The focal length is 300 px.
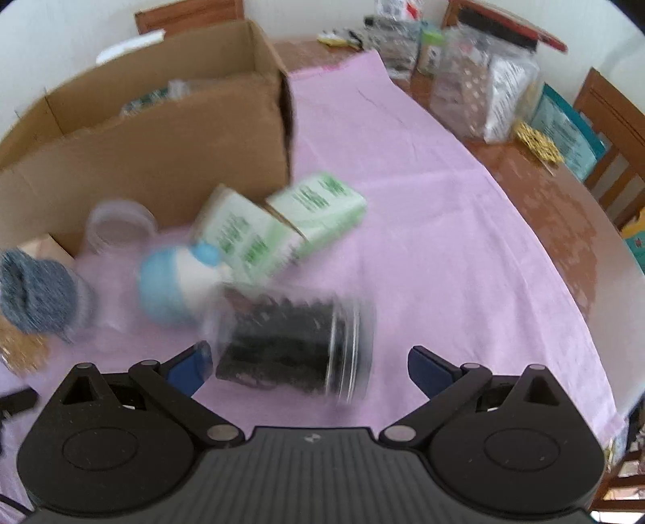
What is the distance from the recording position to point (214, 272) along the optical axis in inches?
6.01

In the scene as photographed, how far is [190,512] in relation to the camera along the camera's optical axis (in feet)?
0.107

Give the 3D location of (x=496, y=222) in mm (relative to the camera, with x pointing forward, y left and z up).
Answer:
(210, -151, 44)

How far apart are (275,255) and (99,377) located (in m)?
0.109

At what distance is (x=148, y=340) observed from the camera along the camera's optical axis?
0.541 feet

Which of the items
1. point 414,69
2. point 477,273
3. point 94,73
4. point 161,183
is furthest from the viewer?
point 414,69

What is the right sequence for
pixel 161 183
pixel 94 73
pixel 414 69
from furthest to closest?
pixel 414 69 → pixel 94 73 → pixel 161 183

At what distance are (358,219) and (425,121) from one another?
0.615ft

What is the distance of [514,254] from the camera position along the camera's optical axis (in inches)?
7.60

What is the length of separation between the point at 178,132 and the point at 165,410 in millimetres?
142

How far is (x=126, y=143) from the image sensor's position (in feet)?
0.435

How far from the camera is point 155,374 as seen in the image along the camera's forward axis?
0.078 metres

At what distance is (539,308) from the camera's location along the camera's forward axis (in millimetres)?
170

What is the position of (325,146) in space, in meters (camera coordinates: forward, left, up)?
(0.258, -0.012, 0.120)

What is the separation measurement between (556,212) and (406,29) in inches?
12.03

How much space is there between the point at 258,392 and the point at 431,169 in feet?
0.748

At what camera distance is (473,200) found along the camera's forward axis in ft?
0.730

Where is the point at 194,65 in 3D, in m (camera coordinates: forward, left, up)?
(0.264, 0.136, 0.244)

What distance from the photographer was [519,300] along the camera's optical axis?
0.173m

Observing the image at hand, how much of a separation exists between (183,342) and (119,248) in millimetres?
102

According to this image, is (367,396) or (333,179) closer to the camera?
(367,396)
